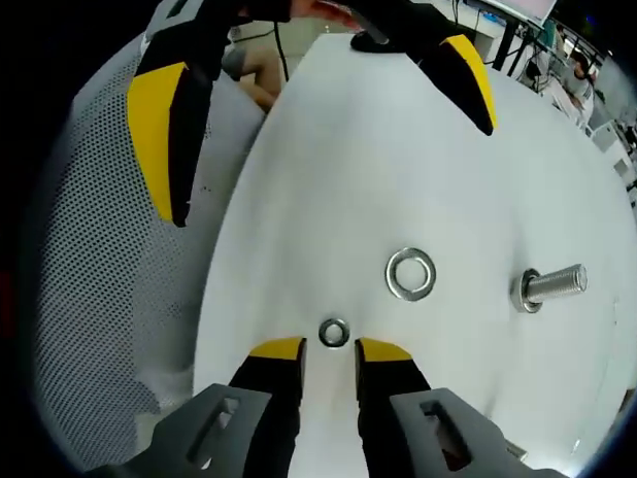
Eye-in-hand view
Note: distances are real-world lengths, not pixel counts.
How far does the spot at 401,326 sit from the spot at 345,79?

It comes to 25.7 centimetres.

Distance, the spot at 469,158 to the spot at 360,214?

Straight line: 12.4 centimetres.

Give me the range from the camera to the spot at 469,158.

The camera is 15.6 centimetres from the spot at 469,158.

